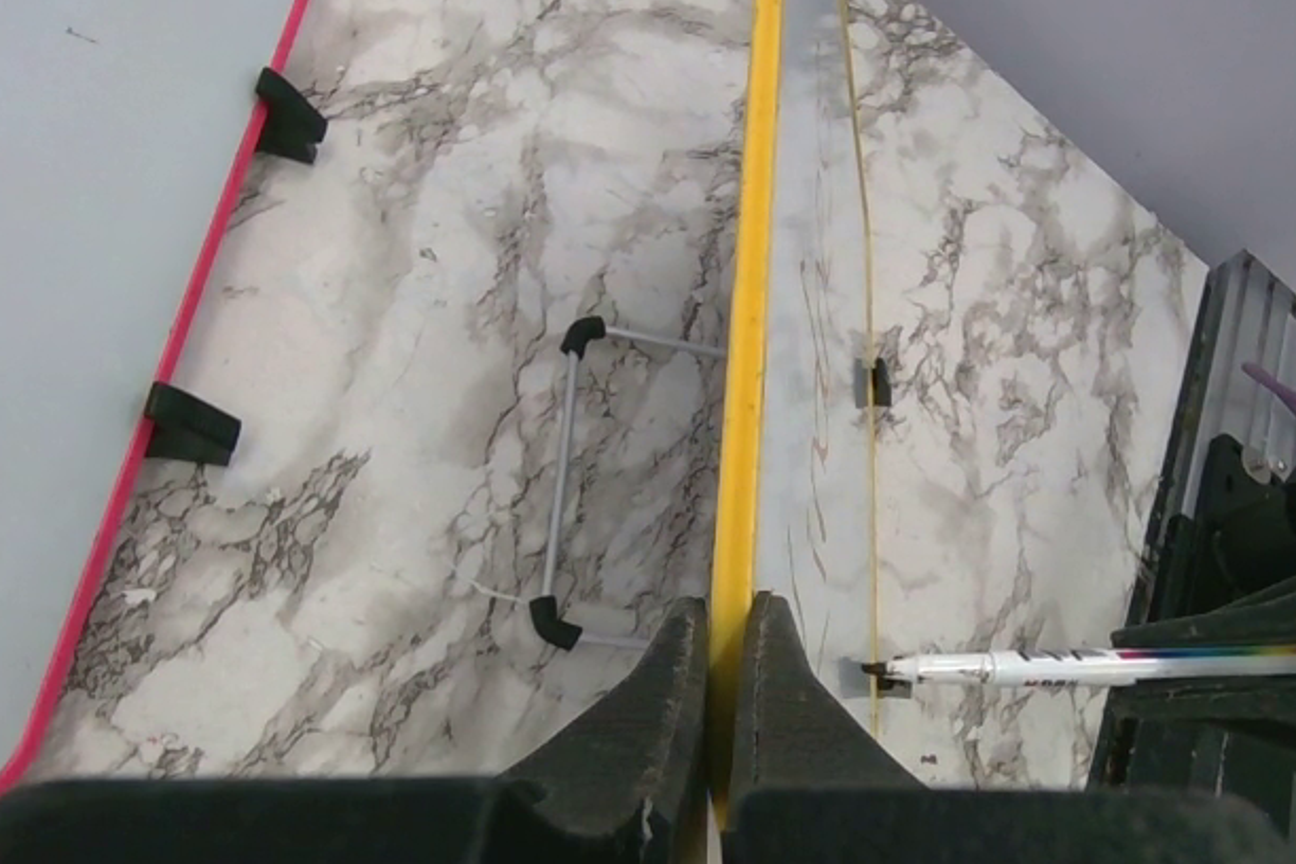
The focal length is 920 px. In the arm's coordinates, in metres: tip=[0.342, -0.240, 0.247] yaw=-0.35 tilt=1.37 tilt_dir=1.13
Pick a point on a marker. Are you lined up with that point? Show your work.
Marker: pixel (1182, 661)
Spot straight below the gripper: (473, 815)
Gap right in the picture ≈ 0.150 m
Gap up in the picture ≈ 0.024 m
Picture right, in the arm's axes = (cos(yaw), sin(yaw)) = (cos(-0.35), sin(-0.35)) = (0.939, -0.343)
Picture up, in the arm's axes = (-sin(yaw), cos(yaw)) = (0.343, 0.939)
Move = gap right × picture right + gap up × picture up = 0.150 × (0.939, -0.343) + 0.024 × (0.343, 0.939) = (0.149, -0.029) m
Target = tip + move = (0.342, -0.240) + (0.149, -0.029) = (0.491, -0.269) m
Length of the move = √(0.149² + (-0.029)²) = 0.152 m
Lined up (within 0.02 m)? 0.152 ≥ 0.02, so no
